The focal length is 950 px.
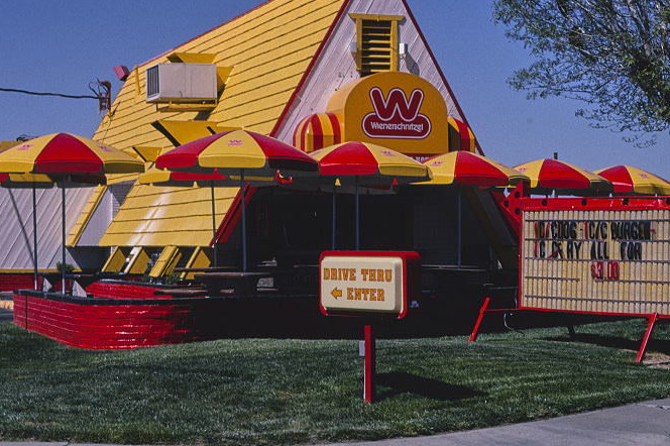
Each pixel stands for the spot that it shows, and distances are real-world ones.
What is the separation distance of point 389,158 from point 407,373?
6575mm

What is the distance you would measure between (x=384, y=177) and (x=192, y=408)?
9877 millimetres

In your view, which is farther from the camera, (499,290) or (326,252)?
(499,290)

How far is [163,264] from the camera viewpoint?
75.3 ft

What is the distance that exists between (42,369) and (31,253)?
59.2ft

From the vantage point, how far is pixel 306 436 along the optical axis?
879 cm

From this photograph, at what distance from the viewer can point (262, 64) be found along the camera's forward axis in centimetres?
2467

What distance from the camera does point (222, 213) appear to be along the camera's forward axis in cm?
2218

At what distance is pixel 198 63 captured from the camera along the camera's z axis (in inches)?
1067

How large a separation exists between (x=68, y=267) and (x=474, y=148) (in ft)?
46.6

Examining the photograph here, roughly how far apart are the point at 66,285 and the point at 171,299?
5981 millimetres

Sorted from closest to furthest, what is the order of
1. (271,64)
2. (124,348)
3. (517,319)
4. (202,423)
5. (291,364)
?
(202,423), (291,364), (124,348), (517,319), (271,64)

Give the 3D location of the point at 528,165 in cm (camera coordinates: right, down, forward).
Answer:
(442, -130, 2151)

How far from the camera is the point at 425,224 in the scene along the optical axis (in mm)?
25402

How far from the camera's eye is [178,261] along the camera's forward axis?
23478mm

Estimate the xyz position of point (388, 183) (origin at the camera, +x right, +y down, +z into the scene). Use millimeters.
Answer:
(1104, -815, 19320)

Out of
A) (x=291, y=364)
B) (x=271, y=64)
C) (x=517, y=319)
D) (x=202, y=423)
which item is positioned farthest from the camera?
(x=271, y=64)

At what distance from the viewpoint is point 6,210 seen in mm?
32172

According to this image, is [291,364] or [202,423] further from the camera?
[291,364]

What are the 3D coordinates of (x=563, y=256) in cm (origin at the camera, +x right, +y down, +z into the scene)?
(339, 50, 1398)

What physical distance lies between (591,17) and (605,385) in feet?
27.7

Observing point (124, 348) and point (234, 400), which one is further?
point (124, 348)

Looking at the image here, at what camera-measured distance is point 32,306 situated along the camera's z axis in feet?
64.1
